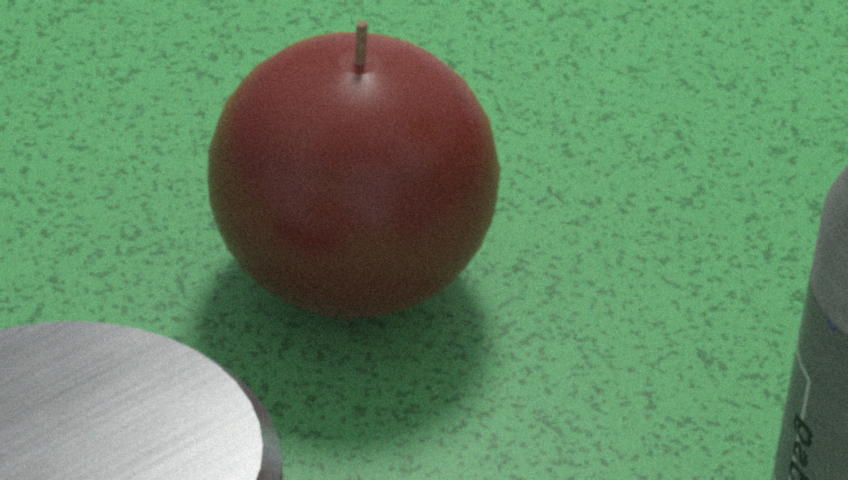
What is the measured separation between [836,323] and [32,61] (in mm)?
282

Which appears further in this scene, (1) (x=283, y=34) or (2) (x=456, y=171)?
(1) (x=283, y=34)

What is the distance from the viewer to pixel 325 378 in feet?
1.977

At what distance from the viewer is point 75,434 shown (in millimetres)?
530

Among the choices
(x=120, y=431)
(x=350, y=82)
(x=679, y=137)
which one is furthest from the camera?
(x=679, y=137)

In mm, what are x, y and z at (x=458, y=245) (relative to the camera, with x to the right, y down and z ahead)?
(8, 1, 596)

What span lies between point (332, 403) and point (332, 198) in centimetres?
4.8

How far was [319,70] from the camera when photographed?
59.2 centimetres

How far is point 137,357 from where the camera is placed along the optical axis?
0.550 metres

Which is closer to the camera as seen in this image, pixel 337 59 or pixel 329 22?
pixel 337 59

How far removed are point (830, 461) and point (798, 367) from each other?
0.019 m

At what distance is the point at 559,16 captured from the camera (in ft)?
2.396

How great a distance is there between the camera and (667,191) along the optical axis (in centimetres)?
66.8

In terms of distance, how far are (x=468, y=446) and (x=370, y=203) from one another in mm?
58

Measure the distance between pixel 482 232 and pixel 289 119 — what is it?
53mm

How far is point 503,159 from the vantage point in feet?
2.214

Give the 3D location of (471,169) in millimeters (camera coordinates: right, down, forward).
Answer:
(10, -16, 593)

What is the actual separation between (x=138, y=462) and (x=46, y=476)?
1.8cm

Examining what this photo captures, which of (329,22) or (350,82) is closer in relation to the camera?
(350,82)

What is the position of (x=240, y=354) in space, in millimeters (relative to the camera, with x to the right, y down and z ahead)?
(-42, 26, 607)

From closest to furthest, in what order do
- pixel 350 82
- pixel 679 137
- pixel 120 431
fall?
1. pixel 120 431
2. pixel 350 82
3. pixel 679 137

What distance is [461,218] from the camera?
59.3 cm

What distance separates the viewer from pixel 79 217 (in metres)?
0.645
